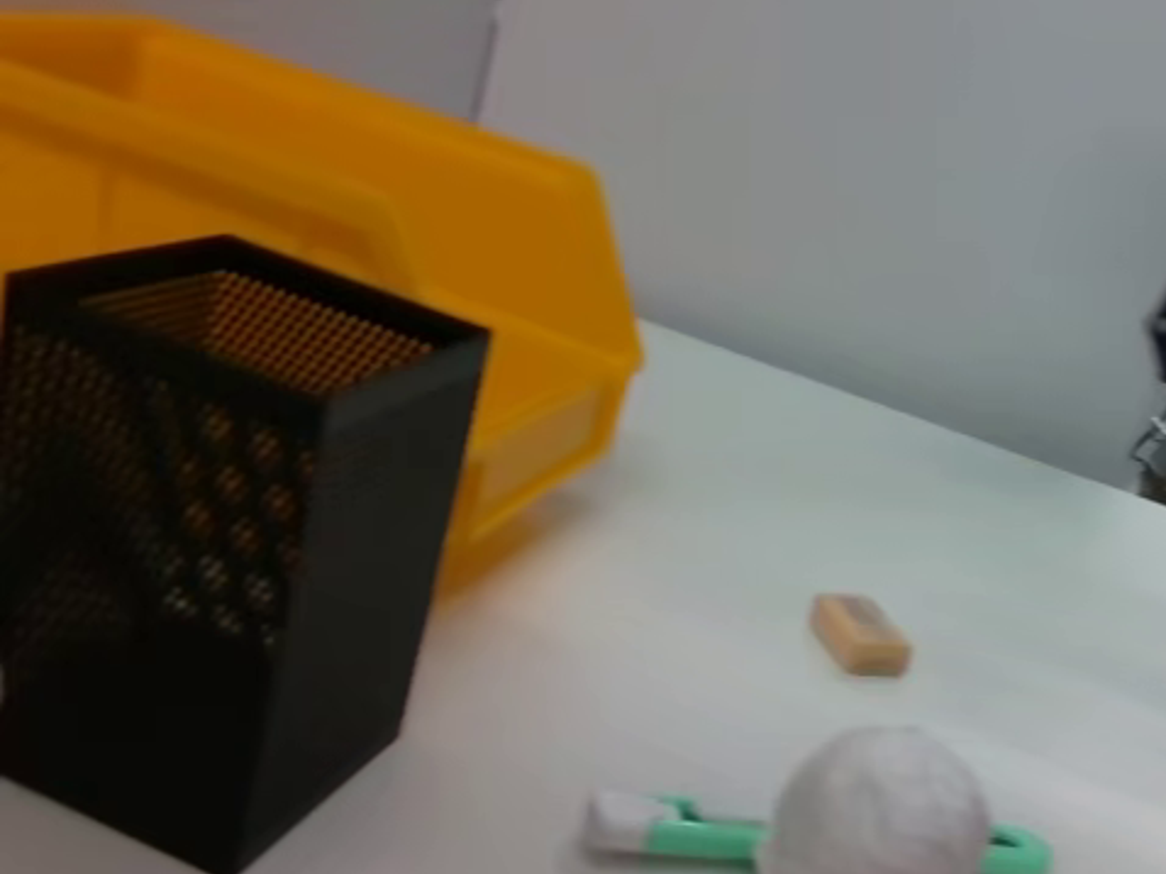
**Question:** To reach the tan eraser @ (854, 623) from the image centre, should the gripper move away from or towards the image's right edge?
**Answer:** Towards.

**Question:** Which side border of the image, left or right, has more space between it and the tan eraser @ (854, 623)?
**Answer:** Left.

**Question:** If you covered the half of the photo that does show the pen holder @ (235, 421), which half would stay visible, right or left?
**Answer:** Right.

